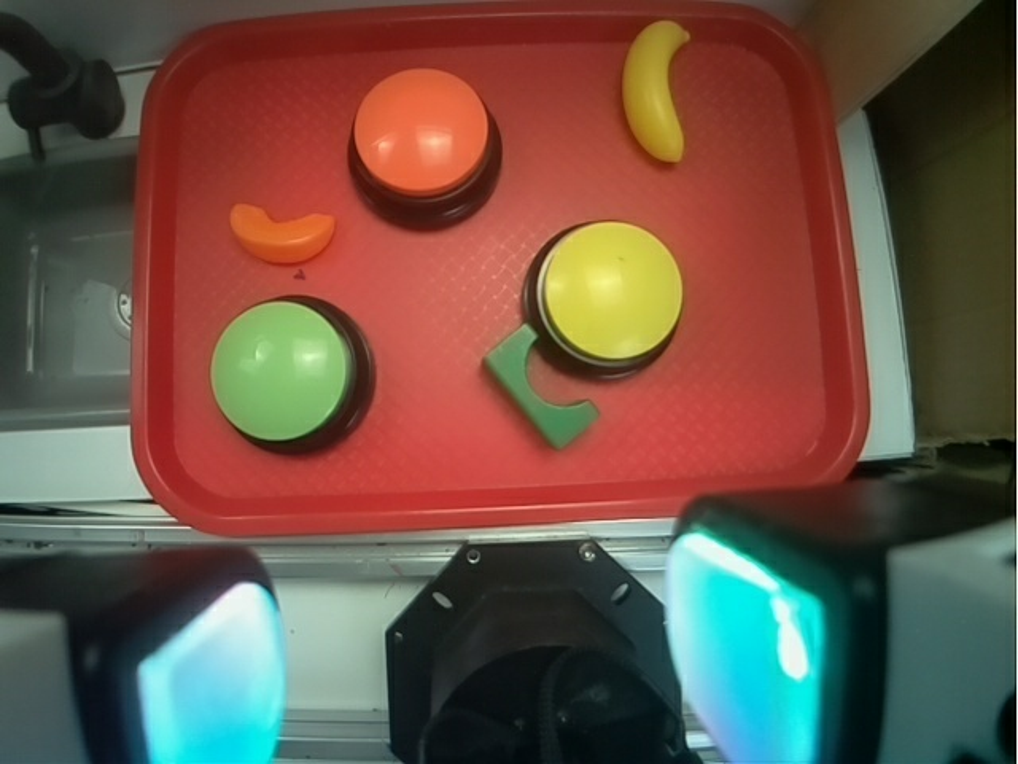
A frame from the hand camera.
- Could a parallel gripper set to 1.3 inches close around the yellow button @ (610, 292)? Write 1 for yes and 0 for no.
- 0
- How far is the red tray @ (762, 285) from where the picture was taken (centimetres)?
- 30.6 centimetres.
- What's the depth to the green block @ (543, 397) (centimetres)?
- 29.5 centimetres.
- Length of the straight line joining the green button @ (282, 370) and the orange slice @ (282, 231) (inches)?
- 3.3 inches.
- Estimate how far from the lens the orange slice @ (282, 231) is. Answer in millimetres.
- 291 millimetres.
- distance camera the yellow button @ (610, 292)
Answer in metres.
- 0.267 metres.
